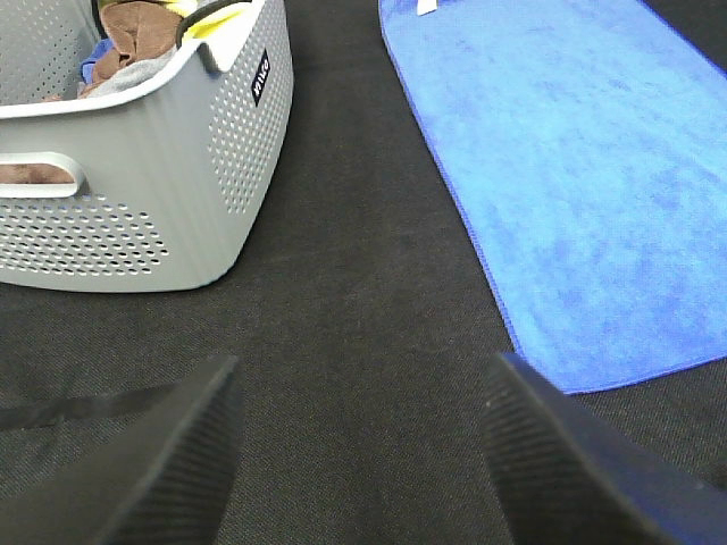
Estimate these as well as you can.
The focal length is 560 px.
[INFO] side shift to align with the flat blue microfibre towel at pixel [591, 193]: Right 21.0 cm
[INFO] the flat blue microfibre towel at pixel [591, 193] ahead of fingertips along the gripper's axis: 38.1 cm
